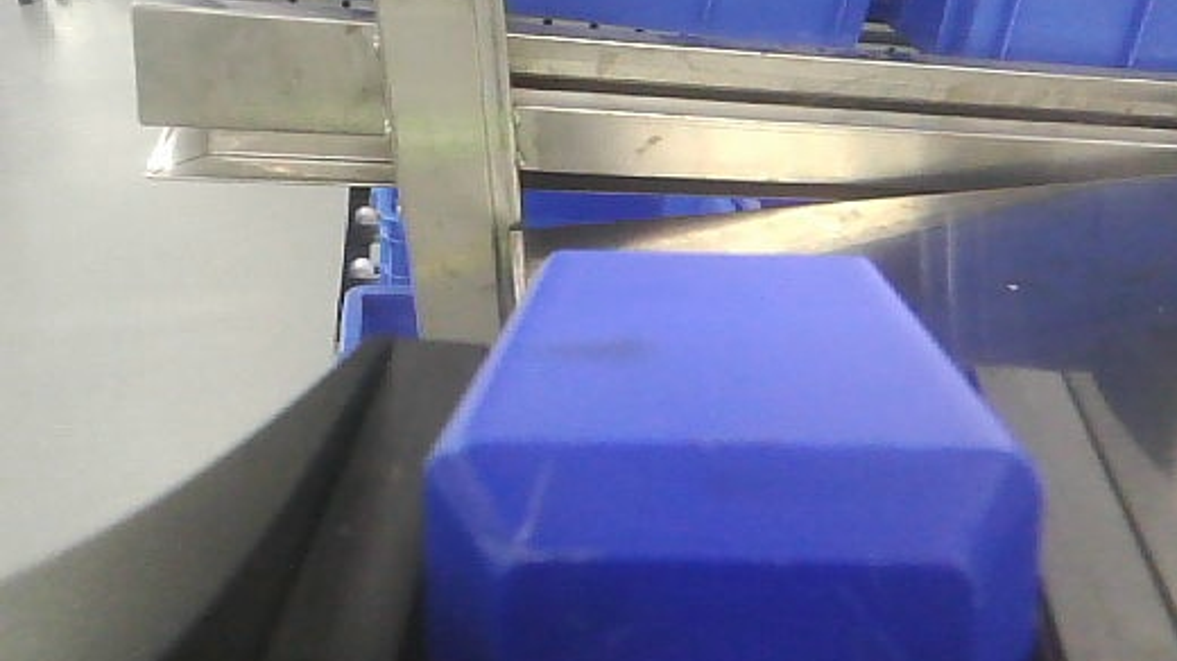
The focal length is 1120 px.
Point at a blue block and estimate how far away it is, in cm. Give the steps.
Location: (732, 512)
Edge pixels: (428, 517), (1037, 521)
Size in the image = √((1037 − 428)² + (521 − 517)²) = 609 px
Physical size ≈ 4.0 cm
Distance from the camera = focal length × physical size / size in the image = 1120 × 4.0 / 609 = 7.4 cm
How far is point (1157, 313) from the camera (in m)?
0.573
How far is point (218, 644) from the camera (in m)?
0.067
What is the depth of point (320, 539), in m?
0.084
